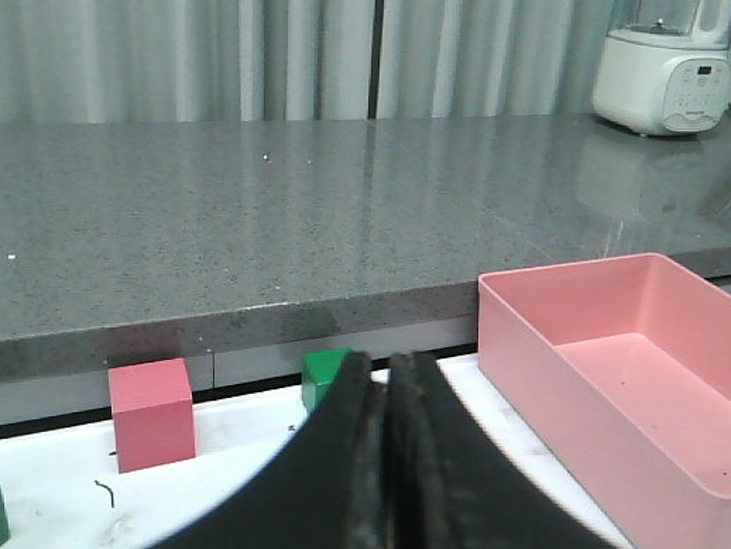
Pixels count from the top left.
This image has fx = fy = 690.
Work out how far the spot at (696, 465) is from the camera's viewpoint. Give it in inches. Just the number.
23.8
Work out how far the spot at (115, 239) is from the camera's viewpoint. Give it in inches. Just the number.
28.8
Say the depth of the spot at (302, 75). Give it in inches. Just the number.
47.2
What depth does the camera see the spot at (208, 249) at (inches)? Just the number.
28.5
What distance is there between the spot at (208, 249) and the spot at (13, 129) (inches)? Just the number.
20.6
Is the spot at (13, 129) less than 60 in out from the lens?
yes
Which is more close to camera, the spot at (242, 199) or the spot at (397, 103)?
spot at (242, 199)
